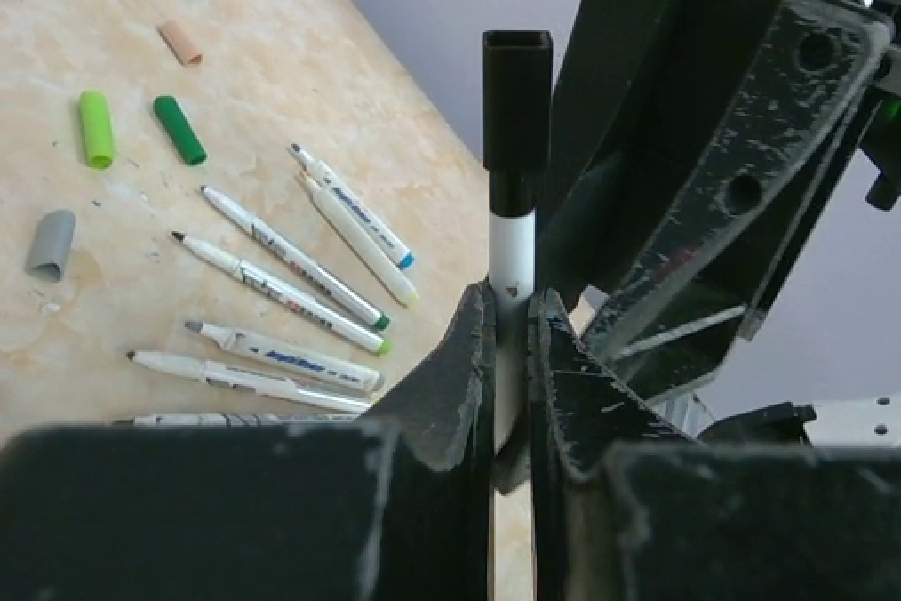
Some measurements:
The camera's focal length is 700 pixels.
Do you know how wide the black pen cap seen at x=516, y=54 is? [metres] Reply in plain English. The black pen cap seen at x=516, y=54 is approximately 0.011 m in width.
Can u tell how long the black pen cap seen at x=516, y=54 is
[metres] Reply in plain English. The actual length of the black pen cap seen at x=516, y=54 is close to 0.025 m.
Give me the range from the camera to the grey cap seen at x=50, y=248. [metres] Reply in plain English. The camera sees the grey cap seen at x=50, y=248 at a depth of 0.279 m.
Which of the black pen cap seen at x=516, y=54 and the white pen seen at x=299, y=262 is the camera farther from? Reply in plain English. Out of the black pen cap seen at x=516, y=54 and the white pen seen at x=299, y=262, the one further from the camera is the white pen.
